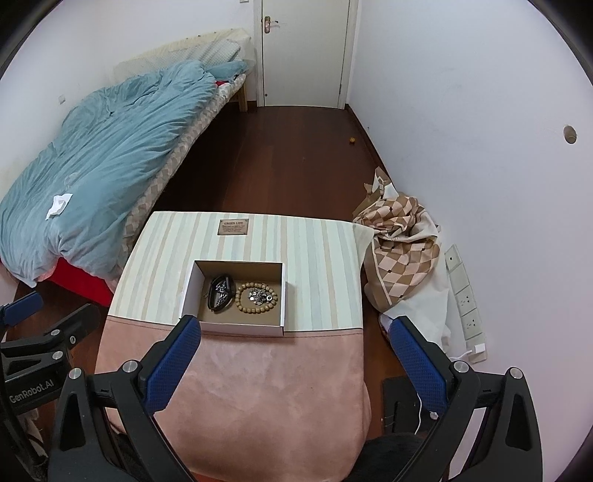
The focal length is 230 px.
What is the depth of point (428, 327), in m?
0.629
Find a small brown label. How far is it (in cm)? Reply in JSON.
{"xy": [234, 227], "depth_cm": 54.2}
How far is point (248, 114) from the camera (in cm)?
191.9
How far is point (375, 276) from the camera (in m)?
0.785
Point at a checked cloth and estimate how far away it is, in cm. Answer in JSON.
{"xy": [402, 252], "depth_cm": 80.5}
